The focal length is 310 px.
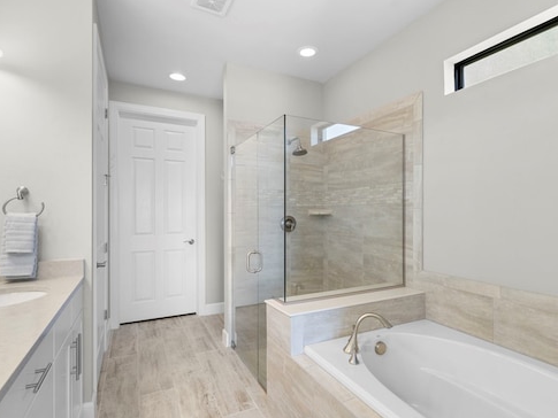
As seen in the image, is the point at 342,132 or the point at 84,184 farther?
the point at 342,132

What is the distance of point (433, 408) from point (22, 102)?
2.82 m

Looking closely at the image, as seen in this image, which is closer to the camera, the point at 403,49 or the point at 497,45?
the point at 497,45

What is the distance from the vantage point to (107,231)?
11.1 feet

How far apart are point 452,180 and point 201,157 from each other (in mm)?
2825

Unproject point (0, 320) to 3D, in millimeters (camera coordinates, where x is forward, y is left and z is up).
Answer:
(1184, 993, -406)

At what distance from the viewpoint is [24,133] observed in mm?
1871

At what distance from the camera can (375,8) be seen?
7.32 feet

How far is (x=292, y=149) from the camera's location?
7.59 feet

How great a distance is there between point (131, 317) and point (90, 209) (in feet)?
7.18

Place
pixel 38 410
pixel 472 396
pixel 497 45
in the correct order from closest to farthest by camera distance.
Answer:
pixel 38 410
pixel 472 396
pixel 497 45

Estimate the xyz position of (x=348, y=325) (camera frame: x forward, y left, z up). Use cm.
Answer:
(190, -44, -73)

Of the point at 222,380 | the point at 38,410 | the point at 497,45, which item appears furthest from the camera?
the point at 222,380

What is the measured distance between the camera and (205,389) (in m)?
2.26

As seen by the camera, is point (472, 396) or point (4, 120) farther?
point (4, 120)

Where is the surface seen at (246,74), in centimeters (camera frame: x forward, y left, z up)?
(314, 30, 130)

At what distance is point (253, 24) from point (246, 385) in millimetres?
2708

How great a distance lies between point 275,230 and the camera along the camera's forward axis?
2.37 metres

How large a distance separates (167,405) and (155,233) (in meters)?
2.09

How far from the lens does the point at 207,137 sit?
12.9 ft

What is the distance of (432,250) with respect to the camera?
2.13 m

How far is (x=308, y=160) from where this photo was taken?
95.4 inches

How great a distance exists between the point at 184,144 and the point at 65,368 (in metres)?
2.86
